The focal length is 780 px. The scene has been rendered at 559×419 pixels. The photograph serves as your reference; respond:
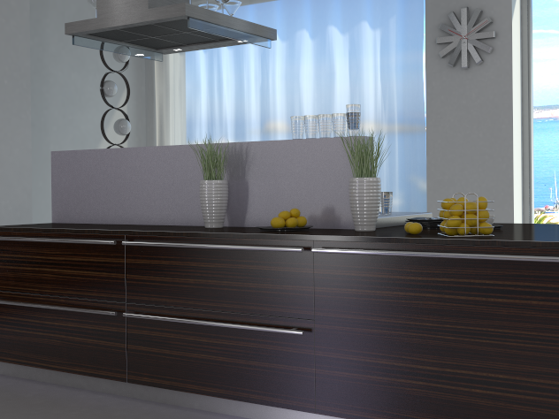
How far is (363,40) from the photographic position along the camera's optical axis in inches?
277

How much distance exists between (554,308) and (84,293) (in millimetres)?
2408

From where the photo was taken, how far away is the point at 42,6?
7.44 meters

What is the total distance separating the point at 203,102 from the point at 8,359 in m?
4.09

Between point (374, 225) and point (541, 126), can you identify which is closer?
point (374, 225)

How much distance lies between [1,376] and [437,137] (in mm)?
3851

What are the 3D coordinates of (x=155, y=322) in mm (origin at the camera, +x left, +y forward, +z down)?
(602, 3858, 547)

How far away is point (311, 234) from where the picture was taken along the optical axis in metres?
3.38

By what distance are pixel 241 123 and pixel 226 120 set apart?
20cm

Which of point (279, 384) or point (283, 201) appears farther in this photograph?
point (283, 201)

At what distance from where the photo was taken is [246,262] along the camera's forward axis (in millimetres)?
3542

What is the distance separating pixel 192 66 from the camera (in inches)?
320

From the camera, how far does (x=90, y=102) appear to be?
7941mm

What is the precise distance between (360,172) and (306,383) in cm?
97

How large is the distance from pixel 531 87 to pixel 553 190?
0.86 meters

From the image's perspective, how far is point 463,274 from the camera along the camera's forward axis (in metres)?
2.97

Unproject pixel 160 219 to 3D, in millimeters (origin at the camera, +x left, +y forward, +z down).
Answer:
(668, 4454, 56)

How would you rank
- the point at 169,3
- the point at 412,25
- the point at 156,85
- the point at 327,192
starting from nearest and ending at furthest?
the point at 327,192, the point at 169,3, the point at 412,25, the point at 156,85

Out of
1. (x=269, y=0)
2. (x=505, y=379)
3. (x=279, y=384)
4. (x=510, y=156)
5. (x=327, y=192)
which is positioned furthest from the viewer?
(x=269, y=0)

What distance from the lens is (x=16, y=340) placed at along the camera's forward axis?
14.6ft

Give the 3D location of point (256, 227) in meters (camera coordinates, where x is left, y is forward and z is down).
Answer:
(0.12, 4.04, 0.09)

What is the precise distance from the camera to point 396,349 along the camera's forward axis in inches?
123
